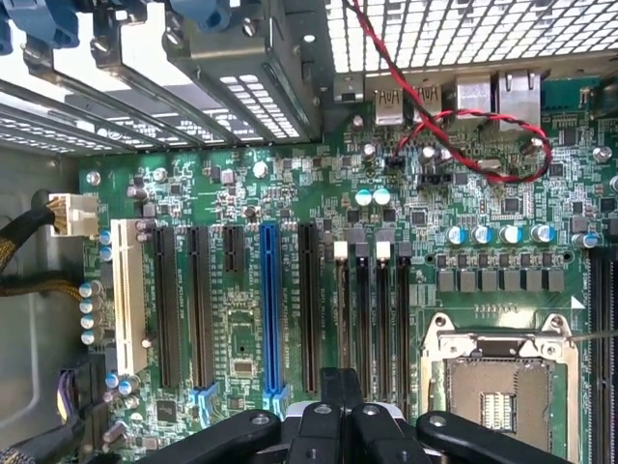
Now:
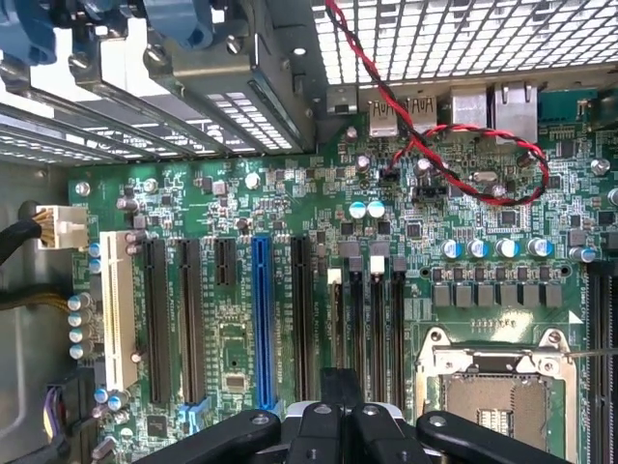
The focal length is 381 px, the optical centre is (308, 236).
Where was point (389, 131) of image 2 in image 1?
[395, 120]
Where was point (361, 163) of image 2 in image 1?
[367, 152]
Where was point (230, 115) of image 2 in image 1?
[242, 100]
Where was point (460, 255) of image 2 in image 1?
[464, 242]
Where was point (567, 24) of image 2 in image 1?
[570, 10]
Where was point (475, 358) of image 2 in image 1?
[479, 342]
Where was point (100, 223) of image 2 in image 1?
[111, 212]
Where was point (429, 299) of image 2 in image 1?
[433, 285]
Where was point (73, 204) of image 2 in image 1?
[84, 193]
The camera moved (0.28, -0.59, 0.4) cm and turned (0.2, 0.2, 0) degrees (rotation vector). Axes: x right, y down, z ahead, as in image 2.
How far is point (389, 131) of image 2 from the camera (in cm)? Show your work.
In image 1: (395, 120)
Lens distortion: small
Without the rotation = (395, 120) rotated by (-0.2, -0.2, 0) degrees = (394, 122)
Shift in y = 122 - 131 = -9 px, too small to triangulate
Depth ≈ 17.8 cm
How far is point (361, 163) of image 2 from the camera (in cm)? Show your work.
In image 1: (367, 152)
Lens distortion: small
Without the rotation = (367, 152) rotated by (-0.2, -0.2, 0) degrees = (366, 153)
Shift in y = 153 - 163 = -10 px
Pixels from centre = 153 - 236 = -83 px
Depth = (focal length × move down - pixels from centre × move ahead) / shift = (381 × (-0.59) - (-83) × 0.4) / (-10) = (-224.79 - (-33.2)) / (-10) = -191.59 / (-10) = 19.2 cm
